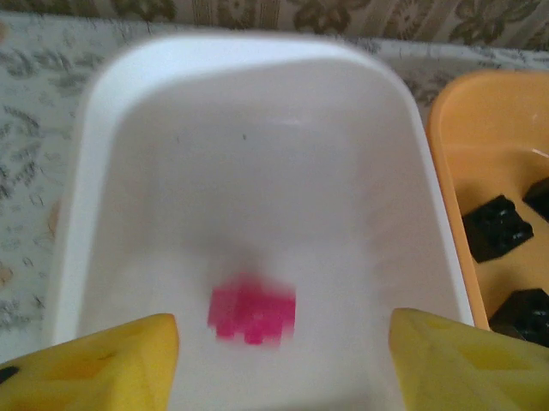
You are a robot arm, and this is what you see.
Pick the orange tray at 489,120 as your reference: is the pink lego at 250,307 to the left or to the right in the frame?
left
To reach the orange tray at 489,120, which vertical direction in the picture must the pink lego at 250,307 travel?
up
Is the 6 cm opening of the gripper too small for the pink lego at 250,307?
Nope
